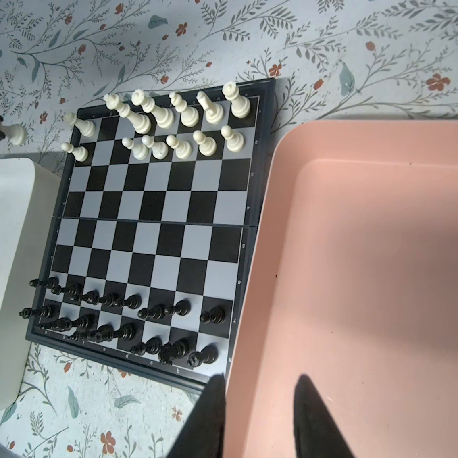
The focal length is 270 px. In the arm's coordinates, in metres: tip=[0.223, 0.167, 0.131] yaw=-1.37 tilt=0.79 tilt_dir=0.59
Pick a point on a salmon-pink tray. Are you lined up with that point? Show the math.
Salmon-pink tray: pixel (432, 293)
Where the gripper would land if lowered straight down: (314, 347)
Offset right in the image ≈ 0.081 m
Offset up in the image ≈ 0.036 m
Image right, in the arm's axes = (cos(yaw), sin(yaw)) = (cos(-1.37), sin(-1.37)) = (0.199, -0.980)
Image up, in the arm's axes = (-sin(yaw), cos(yaw)) = (0.980, 0.199)
Move = offset right × image right + offset up × image up = 0.081 × (0.199, -0.980) + 0.036 × (0.980, 0.199) = (0.051, -0.072) m
Goal = tip + move = (0.223, 0.167) + (0.051, -0.072) = (0.274, 0.095) m
Length of the move = √(0.051² + (-0.072)²) = 0.088 m
Lined up (within 0.02 m)? 0.088 ≥ 0.02, so no
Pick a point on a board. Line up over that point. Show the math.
Board: pixel (152, 226)
Where the gripper would land if lowered straight down: (314, 347)
Offset right in the image ≈ -0.142 m
Offset up in the image ≈ 0.095 m
Image right, in the arm's axes = (cos(yaw), sin(yaw)) = (cos(-1.37), sin(-1.37)) = (0.199, -0.980)
Image up, in the arm's axes = (-sin(yaw), cos(yaw)) = (0.980, 0.199)
Move = offset right × image right + offset up × image up = -0.142 × (0.199, -0.980) + 0.095 × (0.980, 0.199) = (0.065, 0.158) m
Goal = tip + move = (0.223, 0.167) + (0.065, 0.158) = (0.288, 0.325) m
Length of the move = √(0.065² + 0.158²) = 0.171 m
Lined up to begin with (within 0.02 m)? 0.171 ≥ 0.02, so no
